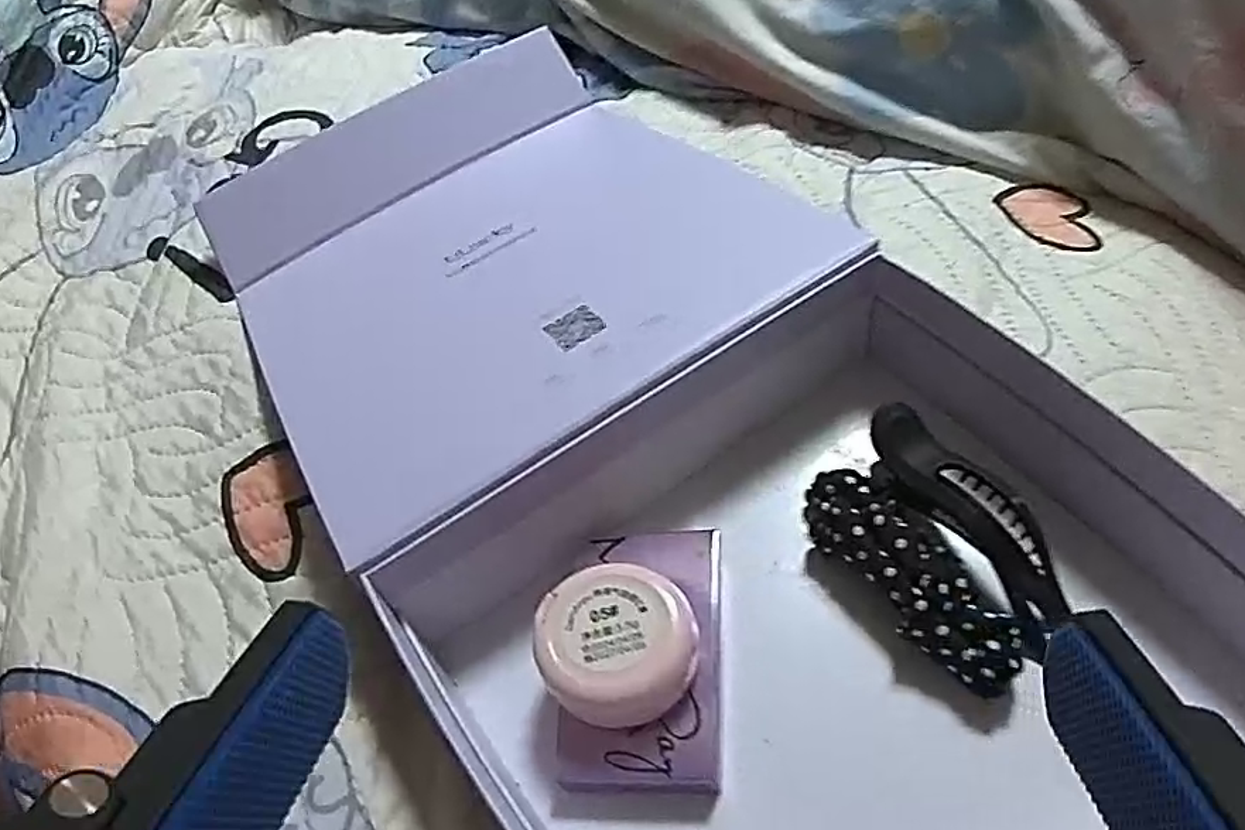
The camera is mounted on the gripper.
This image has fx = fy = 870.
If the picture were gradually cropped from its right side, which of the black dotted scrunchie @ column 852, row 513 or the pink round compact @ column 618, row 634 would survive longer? the pink round compact
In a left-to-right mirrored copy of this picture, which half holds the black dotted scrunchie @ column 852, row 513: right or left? left
